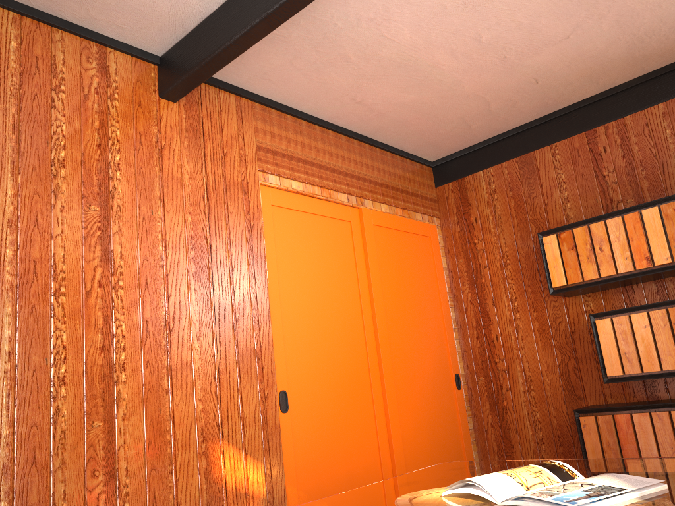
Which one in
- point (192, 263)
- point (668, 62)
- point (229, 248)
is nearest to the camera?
point (192, 263)

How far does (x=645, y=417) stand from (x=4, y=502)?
2.93 metres

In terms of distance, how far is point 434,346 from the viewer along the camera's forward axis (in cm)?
398

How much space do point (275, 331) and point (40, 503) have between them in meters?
1.30

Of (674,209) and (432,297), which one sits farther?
(432,297)

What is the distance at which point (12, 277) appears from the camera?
208 cm

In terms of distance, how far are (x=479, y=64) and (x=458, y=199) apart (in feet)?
4.29

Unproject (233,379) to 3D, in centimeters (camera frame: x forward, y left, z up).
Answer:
(267, 47, -58)

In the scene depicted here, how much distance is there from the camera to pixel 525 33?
9.70 ft

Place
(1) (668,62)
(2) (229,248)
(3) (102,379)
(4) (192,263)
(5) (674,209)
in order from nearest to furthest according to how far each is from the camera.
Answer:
(3) (102,379), (4) (192,263), (2) (229,248), (5) (674,209), (1) (668,62)

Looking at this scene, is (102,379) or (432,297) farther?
(432,297)

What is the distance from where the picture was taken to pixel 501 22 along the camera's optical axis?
284 cm

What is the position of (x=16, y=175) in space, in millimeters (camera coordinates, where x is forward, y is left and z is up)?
(2176, 1196, 288)

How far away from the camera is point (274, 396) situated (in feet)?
9.25

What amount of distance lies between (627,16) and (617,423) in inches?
83.1

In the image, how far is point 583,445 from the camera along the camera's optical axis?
3282 mm

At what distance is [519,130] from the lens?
4035mm

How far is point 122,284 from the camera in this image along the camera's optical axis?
7.82 feet

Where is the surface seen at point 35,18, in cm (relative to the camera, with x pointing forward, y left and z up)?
(238, 123, 95)

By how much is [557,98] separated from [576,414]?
194cm

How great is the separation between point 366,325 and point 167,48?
6.16 feet

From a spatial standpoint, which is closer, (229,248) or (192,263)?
(192,263)

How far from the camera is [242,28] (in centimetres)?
235
